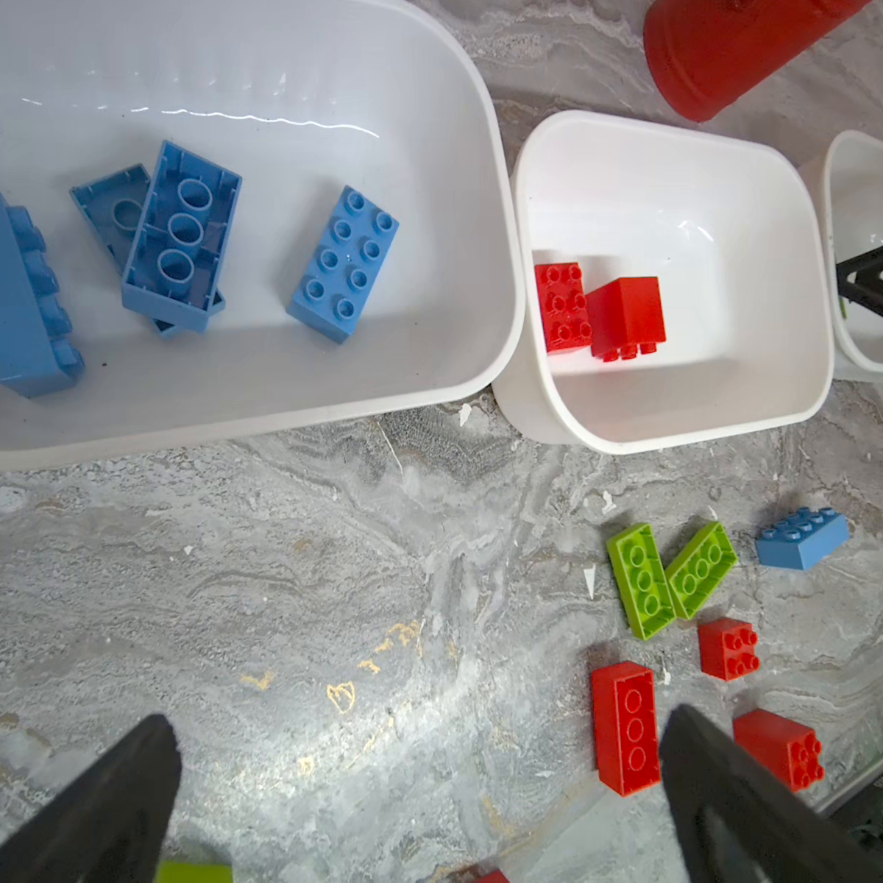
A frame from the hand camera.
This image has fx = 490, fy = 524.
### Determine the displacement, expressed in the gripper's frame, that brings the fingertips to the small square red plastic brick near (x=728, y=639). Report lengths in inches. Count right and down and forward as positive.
[8.3, 6.7, 7.2]

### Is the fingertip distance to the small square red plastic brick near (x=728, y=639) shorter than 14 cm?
no

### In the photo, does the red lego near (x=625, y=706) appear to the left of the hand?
no

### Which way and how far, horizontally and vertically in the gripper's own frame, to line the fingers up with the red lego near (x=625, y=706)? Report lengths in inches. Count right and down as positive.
[4.8, 6.7]

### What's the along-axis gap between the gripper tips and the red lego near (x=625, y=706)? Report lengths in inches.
5.3

